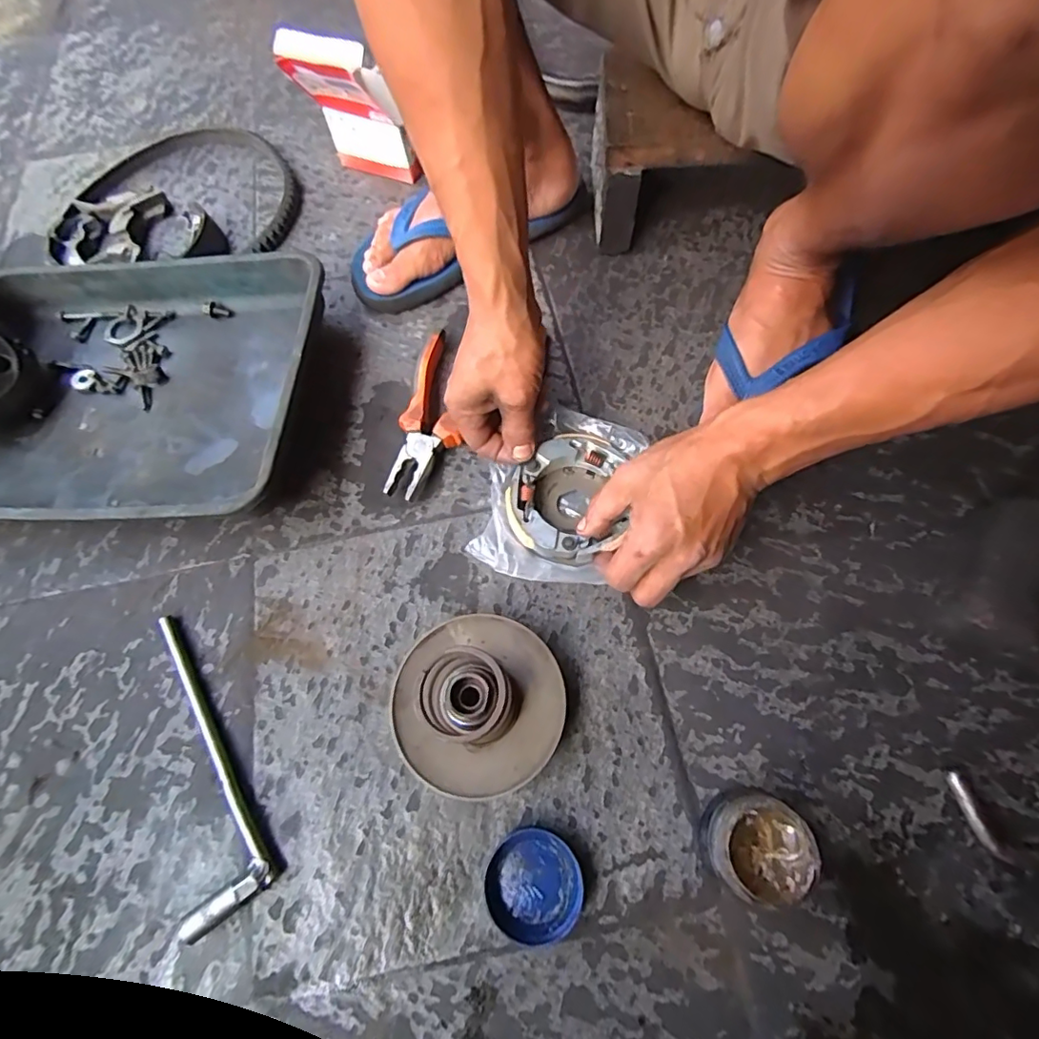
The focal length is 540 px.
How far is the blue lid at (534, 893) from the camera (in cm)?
34.2
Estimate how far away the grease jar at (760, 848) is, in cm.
33.3
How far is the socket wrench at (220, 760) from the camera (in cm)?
38.1
